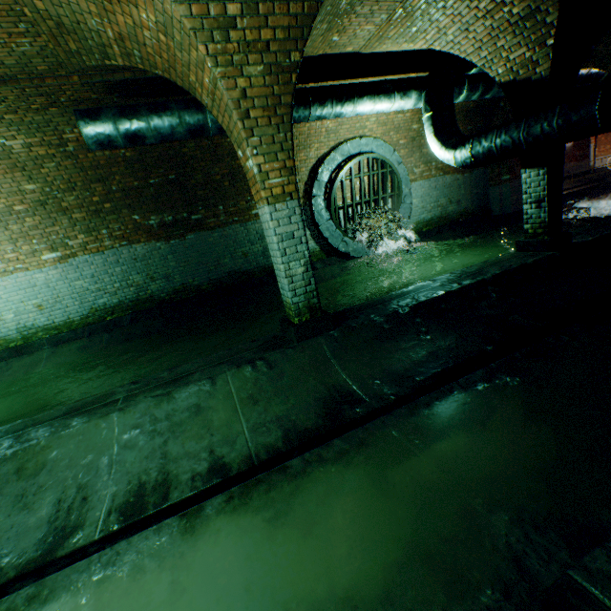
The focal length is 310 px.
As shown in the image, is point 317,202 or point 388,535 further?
point 317,202

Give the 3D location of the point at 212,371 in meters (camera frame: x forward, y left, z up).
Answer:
(3.84, 1.17, -0.83)

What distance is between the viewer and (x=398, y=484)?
2.30 m

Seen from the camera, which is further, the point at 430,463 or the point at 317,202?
the point at 317,202

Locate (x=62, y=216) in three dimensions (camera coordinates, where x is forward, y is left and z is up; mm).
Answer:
(6934, 5514, 2026)

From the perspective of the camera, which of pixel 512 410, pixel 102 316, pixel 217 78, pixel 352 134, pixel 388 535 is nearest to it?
pixel 388 535

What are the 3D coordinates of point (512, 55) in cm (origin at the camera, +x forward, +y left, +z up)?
(494, -334, 403)

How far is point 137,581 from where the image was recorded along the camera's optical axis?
2043 mm

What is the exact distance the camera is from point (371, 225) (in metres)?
9.68

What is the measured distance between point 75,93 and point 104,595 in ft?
21.4

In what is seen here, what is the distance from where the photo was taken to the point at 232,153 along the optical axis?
7637 millimetres

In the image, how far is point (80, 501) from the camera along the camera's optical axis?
2.65m

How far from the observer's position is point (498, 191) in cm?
1100

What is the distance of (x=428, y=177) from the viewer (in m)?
10.3

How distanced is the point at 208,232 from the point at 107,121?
350 centimetres

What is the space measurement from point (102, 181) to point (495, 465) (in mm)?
8543

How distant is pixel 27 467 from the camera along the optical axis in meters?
2.97

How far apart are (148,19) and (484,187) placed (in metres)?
11.7

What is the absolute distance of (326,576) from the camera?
1.83 meters

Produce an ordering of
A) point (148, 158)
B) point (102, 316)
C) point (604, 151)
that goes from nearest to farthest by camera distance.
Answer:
point (148, 158), point (102, 316), point (604, 151)

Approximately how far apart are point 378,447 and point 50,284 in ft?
27.0

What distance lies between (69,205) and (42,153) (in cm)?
114

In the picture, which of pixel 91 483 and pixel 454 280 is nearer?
pixel 91 483
